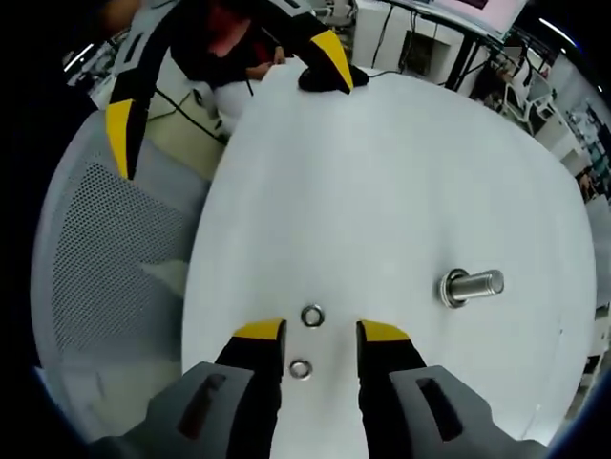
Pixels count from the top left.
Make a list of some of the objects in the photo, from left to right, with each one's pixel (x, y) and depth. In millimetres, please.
1. white office chair: [227, 102], 615 mm
2. small metal nut: [301, 369], 137 mm
3. black computer mouse: [311, 79], 225 mm
4. small metal nut: [312, 316], 152 mm
5. small metal nut: [444, 286], 140 mm
6. silver metal bolt: [457, 286], 128 mm

